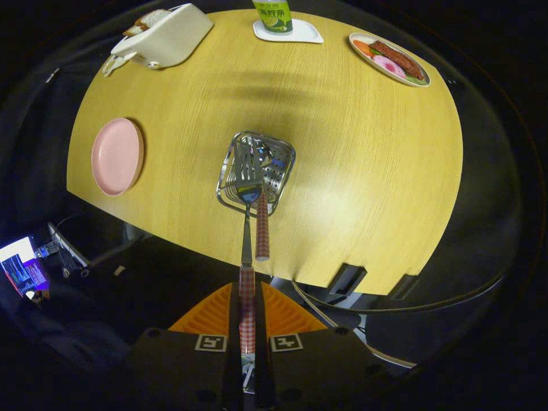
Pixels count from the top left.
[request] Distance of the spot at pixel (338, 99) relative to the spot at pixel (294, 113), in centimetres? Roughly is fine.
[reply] 8 cm
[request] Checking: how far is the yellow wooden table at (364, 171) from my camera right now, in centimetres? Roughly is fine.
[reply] 27 cm
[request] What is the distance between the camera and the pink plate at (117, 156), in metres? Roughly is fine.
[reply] 0.32 m
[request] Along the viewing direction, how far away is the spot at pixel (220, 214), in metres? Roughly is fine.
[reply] 0.33 m
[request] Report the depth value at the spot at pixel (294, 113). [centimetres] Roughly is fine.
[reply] 27 cm
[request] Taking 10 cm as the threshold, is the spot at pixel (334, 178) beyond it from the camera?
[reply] Yes
